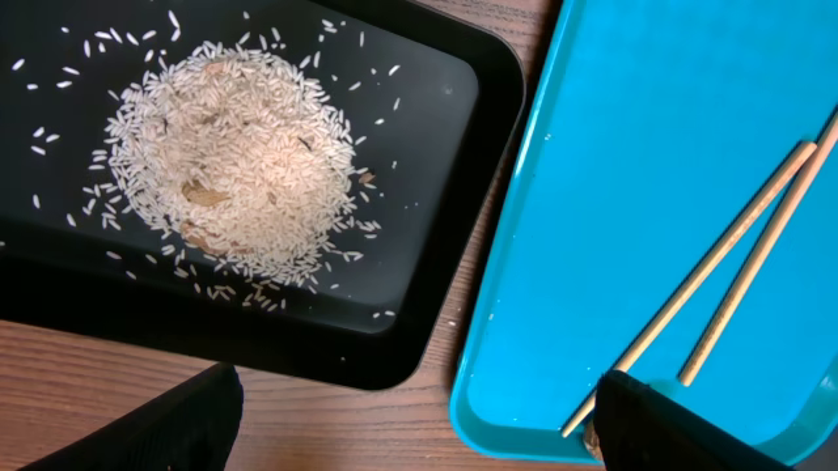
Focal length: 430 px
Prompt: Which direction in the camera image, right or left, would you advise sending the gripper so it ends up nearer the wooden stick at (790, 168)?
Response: Right

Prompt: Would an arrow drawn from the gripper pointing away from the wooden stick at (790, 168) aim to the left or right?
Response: Left

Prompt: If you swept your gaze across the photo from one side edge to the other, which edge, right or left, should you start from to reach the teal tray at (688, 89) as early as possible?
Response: Right

